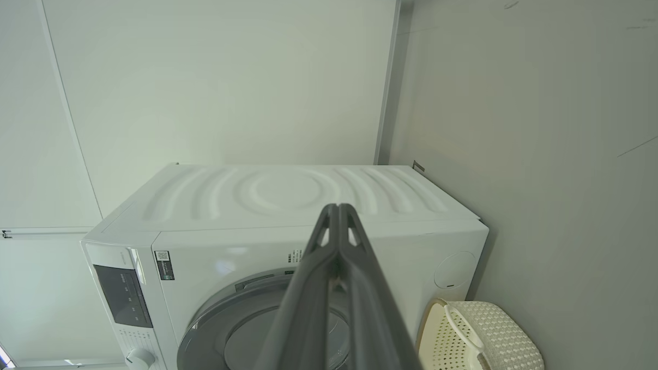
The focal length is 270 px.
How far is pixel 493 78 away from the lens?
62.6cm

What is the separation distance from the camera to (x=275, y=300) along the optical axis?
51.0cm

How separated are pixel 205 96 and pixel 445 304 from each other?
994 mm

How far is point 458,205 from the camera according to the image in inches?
26.14

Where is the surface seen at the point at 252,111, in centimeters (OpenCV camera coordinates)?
(-28.4, -26.9, 102.7)

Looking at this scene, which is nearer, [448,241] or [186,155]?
[448,241]

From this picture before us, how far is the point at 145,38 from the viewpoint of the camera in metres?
0.91

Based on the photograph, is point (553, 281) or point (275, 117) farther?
point (275, 117)

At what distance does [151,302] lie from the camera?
550 mm

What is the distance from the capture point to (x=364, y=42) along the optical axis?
1.01 m

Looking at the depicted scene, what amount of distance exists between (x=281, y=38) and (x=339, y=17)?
0.21 m

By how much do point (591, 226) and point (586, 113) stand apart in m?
0.18

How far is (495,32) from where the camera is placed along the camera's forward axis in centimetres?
62.8

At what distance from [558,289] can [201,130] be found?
110.8 cm

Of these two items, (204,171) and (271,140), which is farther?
(271,140)

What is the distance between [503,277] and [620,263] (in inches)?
8.30

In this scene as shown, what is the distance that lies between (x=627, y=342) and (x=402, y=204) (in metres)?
0.43

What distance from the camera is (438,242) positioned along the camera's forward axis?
1.813 feet

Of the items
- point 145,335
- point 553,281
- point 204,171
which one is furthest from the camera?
point 204,171

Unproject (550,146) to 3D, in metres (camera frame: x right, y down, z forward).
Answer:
(0.388, -0.067, 0.471)

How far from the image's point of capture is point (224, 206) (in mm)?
632

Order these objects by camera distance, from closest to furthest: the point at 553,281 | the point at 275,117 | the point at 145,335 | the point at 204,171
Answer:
the point at 553,281, the point at 145,335, the point at 204,171, the point at 275,117

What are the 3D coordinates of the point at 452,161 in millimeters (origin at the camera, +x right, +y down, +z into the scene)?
(338, -63, 744)
